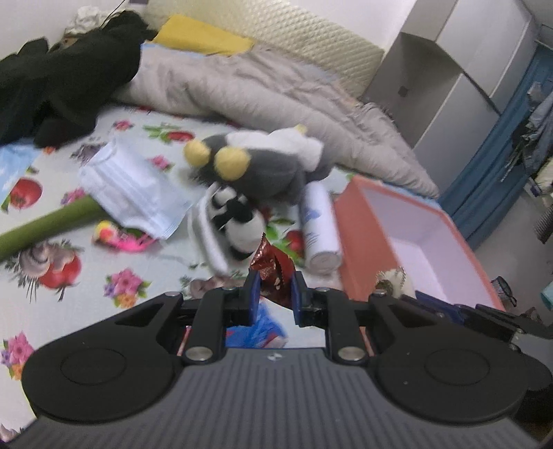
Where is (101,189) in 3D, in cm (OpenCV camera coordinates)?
(-24.8, -4.1, 30.8)

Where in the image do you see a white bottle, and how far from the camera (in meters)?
(320, 231), 0.421 meters

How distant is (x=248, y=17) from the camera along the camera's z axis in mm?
1420

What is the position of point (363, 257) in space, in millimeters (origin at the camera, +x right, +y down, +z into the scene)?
(139, 63, 388)

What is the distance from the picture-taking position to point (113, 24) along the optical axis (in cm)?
109.3

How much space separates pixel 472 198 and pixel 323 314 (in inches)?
100.29

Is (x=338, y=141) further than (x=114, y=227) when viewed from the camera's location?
Yes

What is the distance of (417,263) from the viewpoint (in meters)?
0.557

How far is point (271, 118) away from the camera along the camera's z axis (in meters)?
0.664

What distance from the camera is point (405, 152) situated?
3.435 feet

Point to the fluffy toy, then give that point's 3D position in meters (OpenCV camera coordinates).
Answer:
(394, 280), at (0.101, 0.054, 0.200)

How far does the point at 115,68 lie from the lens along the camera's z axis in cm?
43.6

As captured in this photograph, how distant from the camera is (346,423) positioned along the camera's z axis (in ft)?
0.118

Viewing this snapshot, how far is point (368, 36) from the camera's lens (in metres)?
1.600

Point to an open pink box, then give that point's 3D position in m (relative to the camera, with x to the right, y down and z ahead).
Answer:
[359,242], at (0.139, 0.041, 0.408)

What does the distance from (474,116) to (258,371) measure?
2.441 metres

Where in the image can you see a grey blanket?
[277,93]

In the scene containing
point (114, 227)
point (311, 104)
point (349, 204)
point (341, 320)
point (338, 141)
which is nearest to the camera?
point (341, 320)

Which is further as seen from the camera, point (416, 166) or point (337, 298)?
point (416, 166)

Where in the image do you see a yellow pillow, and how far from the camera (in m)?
(204, 35), 1.341 m

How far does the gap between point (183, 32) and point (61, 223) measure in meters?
1.601

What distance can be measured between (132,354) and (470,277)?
61.7 centimetres

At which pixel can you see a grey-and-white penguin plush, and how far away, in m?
[263,162], 0.391 m
